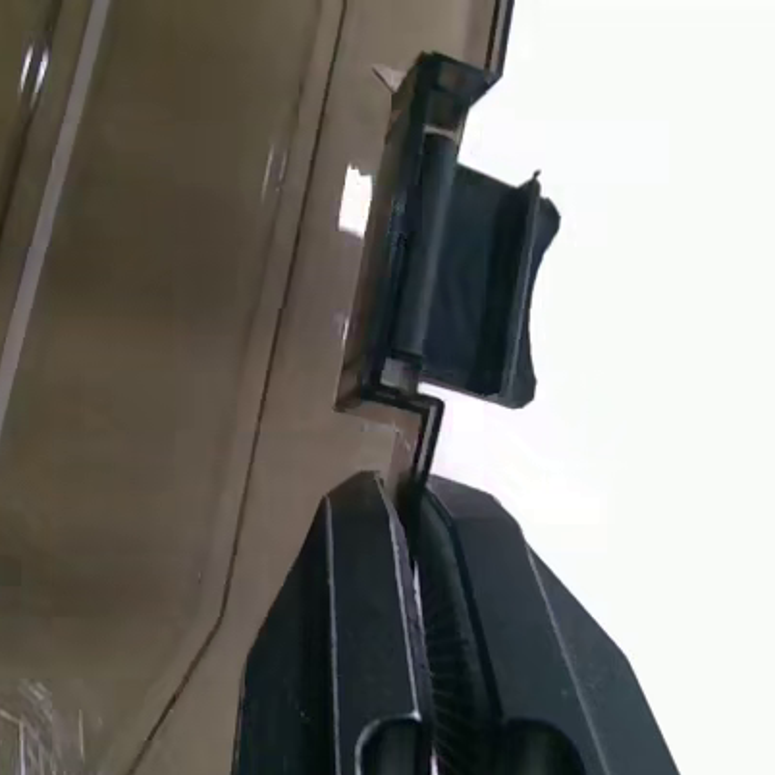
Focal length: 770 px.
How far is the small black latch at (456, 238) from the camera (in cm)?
9.9
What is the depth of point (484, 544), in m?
0.076
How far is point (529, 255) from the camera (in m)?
0.095
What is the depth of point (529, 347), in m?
0.094
